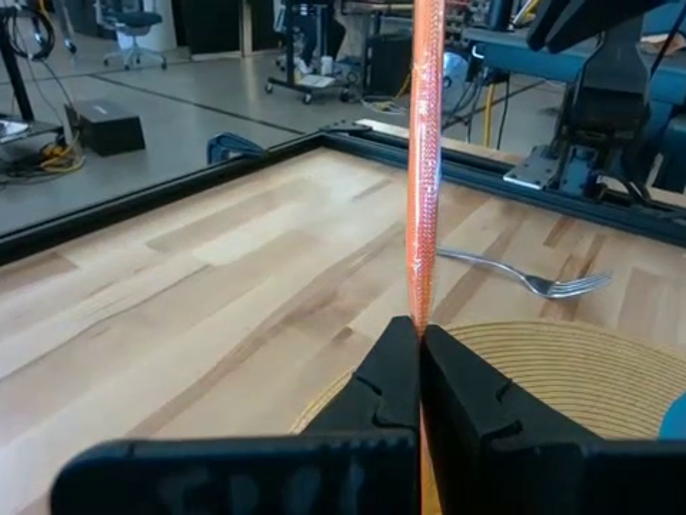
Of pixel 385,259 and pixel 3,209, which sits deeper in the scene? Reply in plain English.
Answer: Pixel 3,209 is deeper.
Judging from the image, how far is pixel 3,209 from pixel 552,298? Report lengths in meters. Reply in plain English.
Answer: Somewhere around 3.159 meters.
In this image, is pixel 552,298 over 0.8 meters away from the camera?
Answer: no
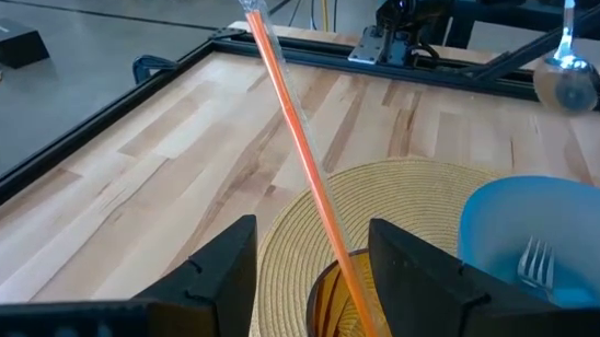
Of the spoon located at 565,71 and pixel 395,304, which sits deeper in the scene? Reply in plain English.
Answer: The spoon located at 565,71 is deeper.
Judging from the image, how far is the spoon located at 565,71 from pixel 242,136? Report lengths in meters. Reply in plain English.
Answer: Somewhere around 0.404 meters.
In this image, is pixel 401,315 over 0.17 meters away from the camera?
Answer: no
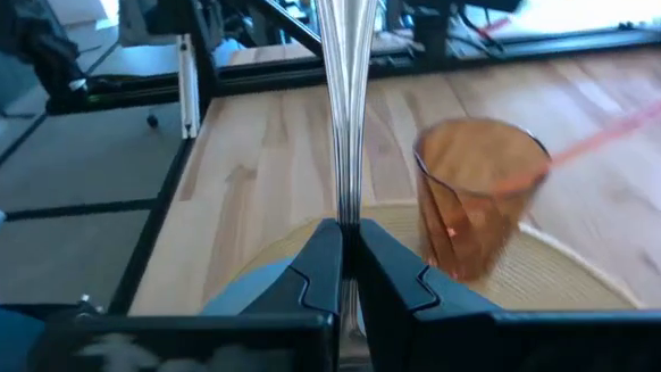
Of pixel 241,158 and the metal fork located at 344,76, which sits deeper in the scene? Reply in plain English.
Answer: Pixel 241,158 is deeper.
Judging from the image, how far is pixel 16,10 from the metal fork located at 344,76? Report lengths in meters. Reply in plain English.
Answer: Somewhere around 0.619 meters.
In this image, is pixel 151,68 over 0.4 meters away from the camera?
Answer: yes
